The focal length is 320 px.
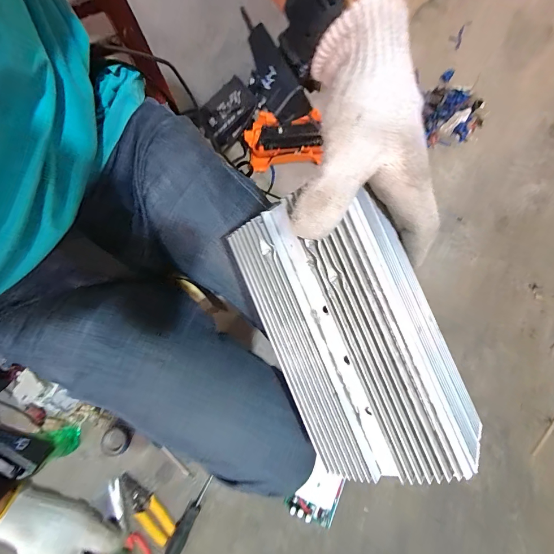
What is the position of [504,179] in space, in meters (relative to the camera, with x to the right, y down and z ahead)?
(0.661, -0.283, 0.935)

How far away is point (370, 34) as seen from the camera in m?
0.192

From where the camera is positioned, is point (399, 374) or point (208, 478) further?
point (208, 478)

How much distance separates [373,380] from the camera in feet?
0.738

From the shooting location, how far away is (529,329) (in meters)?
0.784

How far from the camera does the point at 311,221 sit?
0.677ft

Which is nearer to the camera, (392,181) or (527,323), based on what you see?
(392,181)

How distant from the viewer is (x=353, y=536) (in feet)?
2.094

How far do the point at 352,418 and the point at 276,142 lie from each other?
2.672 ft

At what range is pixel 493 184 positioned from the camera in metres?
0.932

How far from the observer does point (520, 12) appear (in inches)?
43.57

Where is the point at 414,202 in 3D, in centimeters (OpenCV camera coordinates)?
(9.2, -5.0, 21.6)

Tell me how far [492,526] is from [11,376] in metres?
1.110

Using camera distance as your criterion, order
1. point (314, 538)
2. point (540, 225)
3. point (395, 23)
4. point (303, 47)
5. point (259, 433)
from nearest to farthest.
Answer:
point (395, 23) → point (303, 47) → point (259, 433) → point (314, 538) → point (540, 225)

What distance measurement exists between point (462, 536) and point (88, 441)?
0.828 m

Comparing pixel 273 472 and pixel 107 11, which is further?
pixel 107 11

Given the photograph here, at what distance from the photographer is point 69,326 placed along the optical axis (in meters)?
0.323

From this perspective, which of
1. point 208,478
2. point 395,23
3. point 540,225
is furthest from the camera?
point 540,225

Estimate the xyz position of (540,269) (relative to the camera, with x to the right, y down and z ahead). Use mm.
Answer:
(692, -19, 846)

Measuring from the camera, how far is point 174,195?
0.345 meters

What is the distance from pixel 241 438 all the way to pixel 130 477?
578mm

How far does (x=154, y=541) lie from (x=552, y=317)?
103.4cm

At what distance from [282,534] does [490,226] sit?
0.911m
